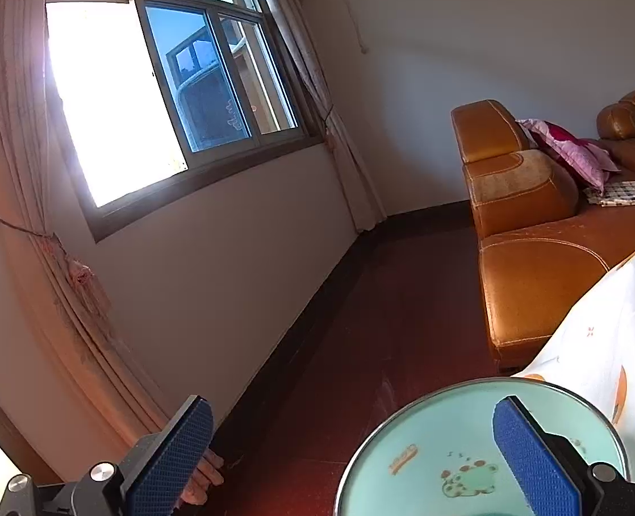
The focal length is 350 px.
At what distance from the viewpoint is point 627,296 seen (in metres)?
0.278

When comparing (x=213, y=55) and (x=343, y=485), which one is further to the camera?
(x=213, y=55)

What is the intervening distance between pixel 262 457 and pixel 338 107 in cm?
247.8

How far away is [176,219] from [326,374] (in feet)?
2.870

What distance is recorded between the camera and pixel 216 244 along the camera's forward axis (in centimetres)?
135.7

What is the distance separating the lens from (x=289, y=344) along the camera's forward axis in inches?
63.49

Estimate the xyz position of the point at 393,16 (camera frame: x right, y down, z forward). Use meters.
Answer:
(0.519, -1.896, 2.207)

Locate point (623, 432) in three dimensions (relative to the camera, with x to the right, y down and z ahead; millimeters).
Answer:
(254, 137, 180)

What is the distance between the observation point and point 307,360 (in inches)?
62.69

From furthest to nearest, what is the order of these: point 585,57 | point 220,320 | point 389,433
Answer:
1. point 585,57
2. point 220,320
3. point 389,433

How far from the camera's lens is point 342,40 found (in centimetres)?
240.8

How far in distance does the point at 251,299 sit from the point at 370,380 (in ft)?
1.966

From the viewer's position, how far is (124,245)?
0.974m

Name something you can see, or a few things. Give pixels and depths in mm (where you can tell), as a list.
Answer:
- brown leather sofa (534, 247): 897 mm
- window (170, 82)
- pale blue bin (409, 474): 290 mm

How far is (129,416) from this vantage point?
722mm

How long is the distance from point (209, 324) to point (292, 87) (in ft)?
5.992

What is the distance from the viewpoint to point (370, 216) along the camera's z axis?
103.90 inches

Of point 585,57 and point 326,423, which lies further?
point 585,57
